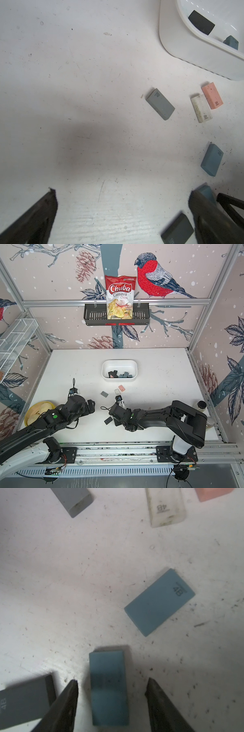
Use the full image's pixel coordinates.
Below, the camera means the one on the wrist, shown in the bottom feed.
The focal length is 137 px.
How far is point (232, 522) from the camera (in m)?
0.107
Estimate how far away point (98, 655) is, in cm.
9.8
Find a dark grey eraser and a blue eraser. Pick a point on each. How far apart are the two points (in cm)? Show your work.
Dark grey eraser: pixel (21, 705), depth ≈ 10.0 cm
Blue eraser: pixel (108, 686), depth ≈ 9.4 cm
Gap in the image plane ≈ 6.6 cm
Depth gap = 10.0 - 9.4 = 0.6 cm
Distance = sqrt(gap in the image plane^2 + depth gap^2) = sqrt(6.6^2 + 0.6^2) = 6.6 cm
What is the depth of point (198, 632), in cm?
9.9
